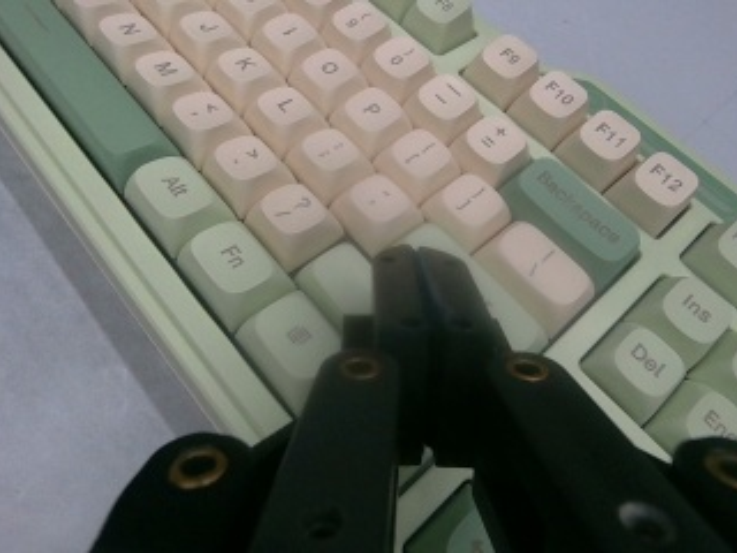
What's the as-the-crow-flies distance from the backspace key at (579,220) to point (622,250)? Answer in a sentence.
A string stretched from the backspace key at (579,220) to point (622,250) would measure 13 millimeters.
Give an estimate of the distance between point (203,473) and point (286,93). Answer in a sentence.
Point (286,93) lies at a distance from point (203,473) of about 106 millimeters.
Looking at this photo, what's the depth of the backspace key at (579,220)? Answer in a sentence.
As far as I can tell, the backspace key at (579,220) is 125 millimeters from the camera.
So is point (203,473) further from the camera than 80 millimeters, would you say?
no
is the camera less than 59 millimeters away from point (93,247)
no
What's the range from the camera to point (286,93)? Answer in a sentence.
As far as I can tell, point (286,93) is 136 millimeters from the camera.
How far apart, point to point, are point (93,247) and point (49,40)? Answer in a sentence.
The straight-line distance between point (93,247) and point (49,40) is 63 millimeters.
